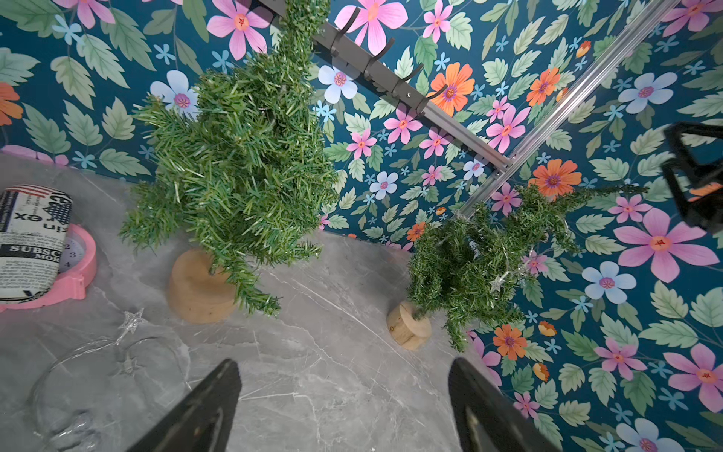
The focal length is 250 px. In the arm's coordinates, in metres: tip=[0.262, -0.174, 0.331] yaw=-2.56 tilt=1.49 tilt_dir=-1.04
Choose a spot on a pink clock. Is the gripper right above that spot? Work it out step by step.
Pink clock: at (74, 253)
Where the gripper would land: below the picture
Offset right in the picture ≈ -0.253 m
Offset up in the picture ≈ 0.207 m
Picture right, in the arm's axes = (cos(yaw), sin(yaw)) = (cos(-2.56), sin(-2.56)) = (-0.836, -0.549)
Picture up, in the arm's axes = (-sin(yaw), cos(yaw)) = (0.549, -0.836)
Move = offset right × picture right + offset up × picture up = -0.253 × (-0.836, -0.549) + 0.207 × (0.549, -0.836) = (0.325, -0.034) m
New position = tip + move = (0.262, -0.174) + (0.325, -0.034) = (0.587, -0.208) m
Length of the move = √(0.325² + (-0.034)²) = 0.327 m
Lined up (within 0.02 m)? 0.327 ≥ 0.02, so no
